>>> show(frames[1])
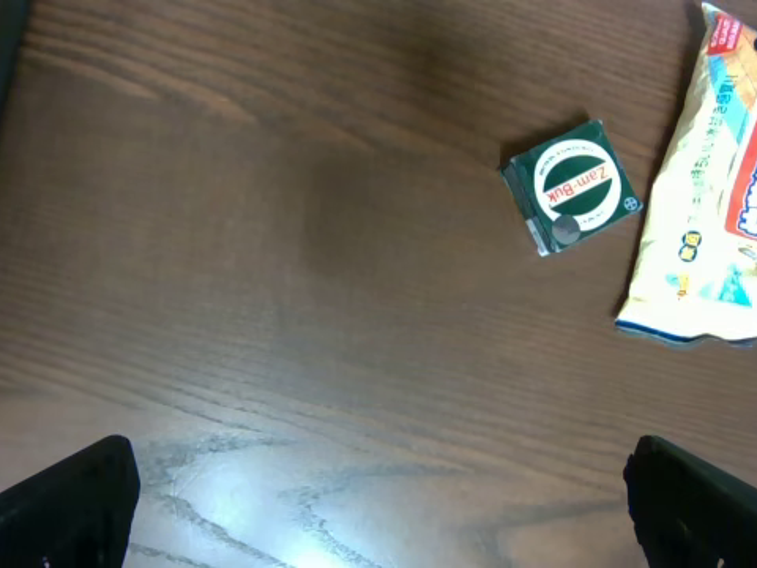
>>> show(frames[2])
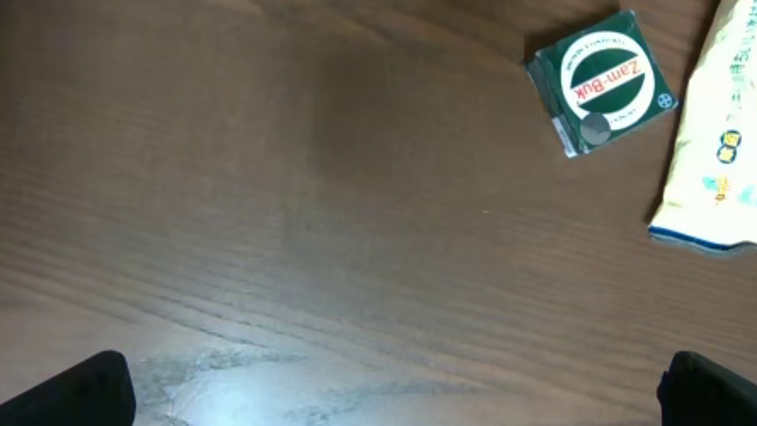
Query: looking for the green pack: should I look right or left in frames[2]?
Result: Right
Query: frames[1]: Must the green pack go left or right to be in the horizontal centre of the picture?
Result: Left
